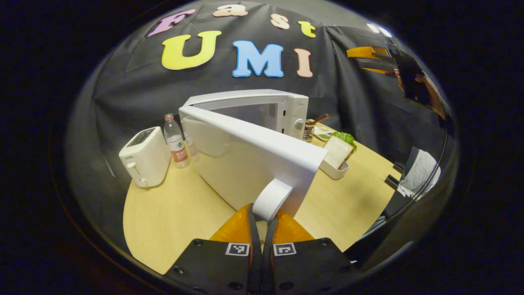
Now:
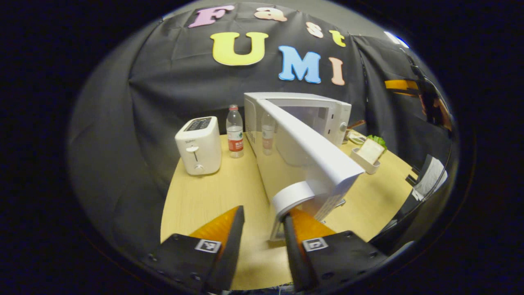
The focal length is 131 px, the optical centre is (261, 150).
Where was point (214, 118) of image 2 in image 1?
[157, 128]
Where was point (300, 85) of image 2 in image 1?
[258, 81]
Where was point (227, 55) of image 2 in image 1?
[175, 59]
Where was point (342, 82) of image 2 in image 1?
[310, 74]
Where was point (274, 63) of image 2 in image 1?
[228, 60]
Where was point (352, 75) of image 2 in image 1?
[322, 66]
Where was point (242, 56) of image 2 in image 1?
[190, 58]
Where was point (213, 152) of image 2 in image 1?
[152, 165]
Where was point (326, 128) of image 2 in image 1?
[278, 128]
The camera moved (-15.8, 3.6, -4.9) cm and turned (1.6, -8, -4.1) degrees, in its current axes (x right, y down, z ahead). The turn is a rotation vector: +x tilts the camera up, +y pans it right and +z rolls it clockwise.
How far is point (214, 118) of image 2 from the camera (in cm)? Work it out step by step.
Same point in image 1: (157, 128)
Lens distortion: too large to triangulate
Depth ≈ 51.4 cm
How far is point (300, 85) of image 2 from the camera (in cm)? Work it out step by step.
Same point in image 1: (258, 81)
Lens distortion: too large to triangulate
Depth ≈ 78.0 cm
